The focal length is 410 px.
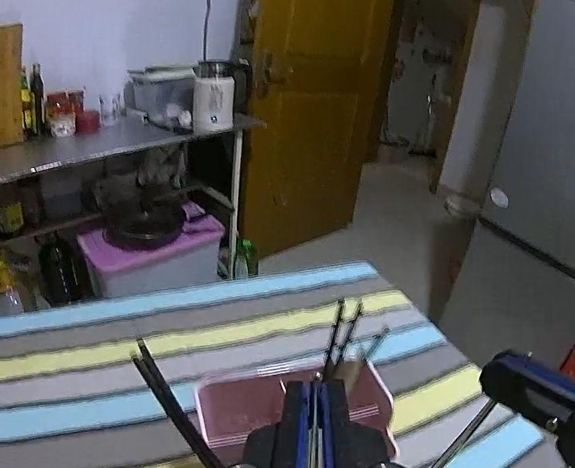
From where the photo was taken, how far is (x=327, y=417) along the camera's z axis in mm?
97

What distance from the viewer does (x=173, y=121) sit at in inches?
56.90

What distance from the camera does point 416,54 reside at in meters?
3.597

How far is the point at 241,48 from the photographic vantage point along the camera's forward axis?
1798mm

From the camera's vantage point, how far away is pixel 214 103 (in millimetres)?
1350

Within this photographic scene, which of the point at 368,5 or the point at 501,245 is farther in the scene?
the point at 368,5

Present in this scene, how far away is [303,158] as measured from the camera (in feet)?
6.269

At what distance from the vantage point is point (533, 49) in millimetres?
952

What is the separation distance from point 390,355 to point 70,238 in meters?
1.410

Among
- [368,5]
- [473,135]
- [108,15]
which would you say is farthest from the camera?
[473,135]

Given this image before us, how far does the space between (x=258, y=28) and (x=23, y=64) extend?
887 millimetres

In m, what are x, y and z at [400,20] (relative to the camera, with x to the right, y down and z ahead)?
(0.966, -1.936, 3.247)

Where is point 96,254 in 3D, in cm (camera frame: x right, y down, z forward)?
(-68.1, 5.8, 136.0)

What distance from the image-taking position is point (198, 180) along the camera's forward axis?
5.855 feet

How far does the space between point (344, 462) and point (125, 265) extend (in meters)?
1.375

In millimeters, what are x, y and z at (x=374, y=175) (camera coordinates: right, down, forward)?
(705, -485, 3312)

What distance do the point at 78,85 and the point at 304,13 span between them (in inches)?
36.55

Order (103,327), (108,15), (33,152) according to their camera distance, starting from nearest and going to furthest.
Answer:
(103,327) → (33,152) → (108,15)

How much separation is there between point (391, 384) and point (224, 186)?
4.297 ft

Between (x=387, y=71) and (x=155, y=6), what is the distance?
234.8cm

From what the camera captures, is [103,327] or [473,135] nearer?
[103,327]

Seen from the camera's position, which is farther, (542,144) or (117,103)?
(117,103)

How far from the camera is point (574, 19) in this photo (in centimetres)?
82.3
